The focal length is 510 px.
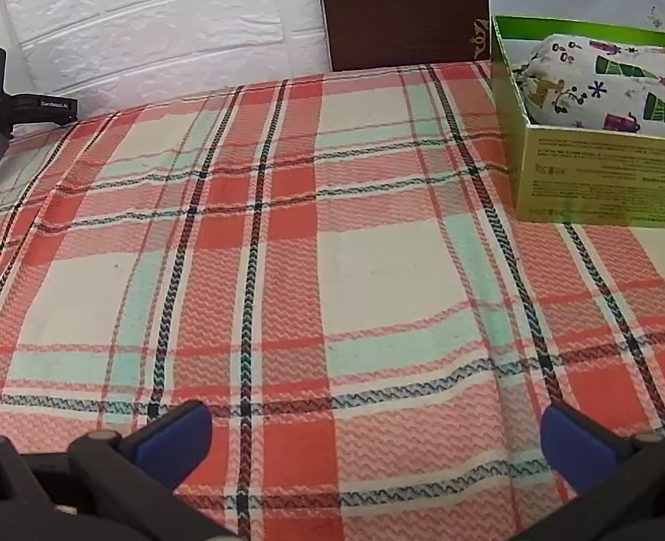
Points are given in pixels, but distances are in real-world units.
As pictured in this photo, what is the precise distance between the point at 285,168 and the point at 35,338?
216mm

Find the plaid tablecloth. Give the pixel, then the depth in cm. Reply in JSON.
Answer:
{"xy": [319, 270], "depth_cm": 29.1}

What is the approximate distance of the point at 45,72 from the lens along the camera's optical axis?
51.1 cm

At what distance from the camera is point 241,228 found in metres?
0.333

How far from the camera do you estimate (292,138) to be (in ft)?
1.343

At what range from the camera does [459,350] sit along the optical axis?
0.232m

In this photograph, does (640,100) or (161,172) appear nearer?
(640,100)

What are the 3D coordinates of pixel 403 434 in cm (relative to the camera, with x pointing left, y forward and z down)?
(-3.0, 20.9, 7.0)

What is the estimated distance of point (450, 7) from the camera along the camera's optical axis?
46.6 centimetres

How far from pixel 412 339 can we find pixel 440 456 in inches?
2.53

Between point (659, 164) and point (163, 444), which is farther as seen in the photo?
point (659, 164)

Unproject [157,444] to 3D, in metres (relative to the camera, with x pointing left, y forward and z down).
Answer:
(0.040, 0.105, 0.039)

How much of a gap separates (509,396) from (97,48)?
55.3 centimetres

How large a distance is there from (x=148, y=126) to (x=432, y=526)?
446 millimetres

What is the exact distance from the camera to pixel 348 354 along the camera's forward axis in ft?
0.807

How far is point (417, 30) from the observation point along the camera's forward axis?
48.5 cm

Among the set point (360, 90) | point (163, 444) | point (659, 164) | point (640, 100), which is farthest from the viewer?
point (360, 90)

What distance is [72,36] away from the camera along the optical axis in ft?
1.596
